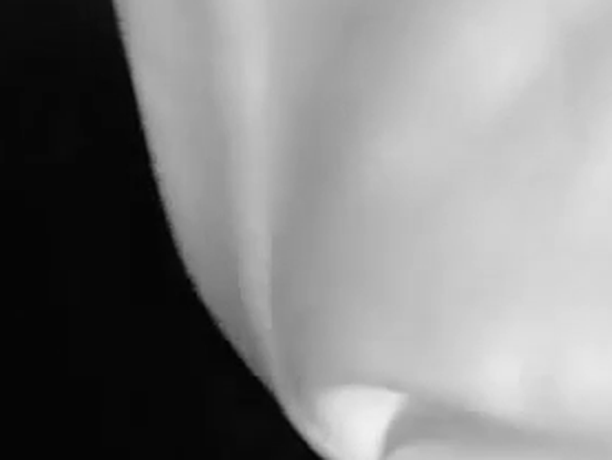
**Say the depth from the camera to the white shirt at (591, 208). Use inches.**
4.8

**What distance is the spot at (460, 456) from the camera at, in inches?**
5.1

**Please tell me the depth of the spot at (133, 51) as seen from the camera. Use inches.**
4.9

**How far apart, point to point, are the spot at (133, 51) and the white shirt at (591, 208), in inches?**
2.3

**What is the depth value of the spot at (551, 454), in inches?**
5.1

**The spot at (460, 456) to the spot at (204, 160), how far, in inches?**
2.0

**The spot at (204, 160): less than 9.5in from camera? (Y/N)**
Y

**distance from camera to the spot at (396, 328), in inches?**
5.0

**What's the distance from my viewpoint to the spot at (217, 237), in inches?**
5.1

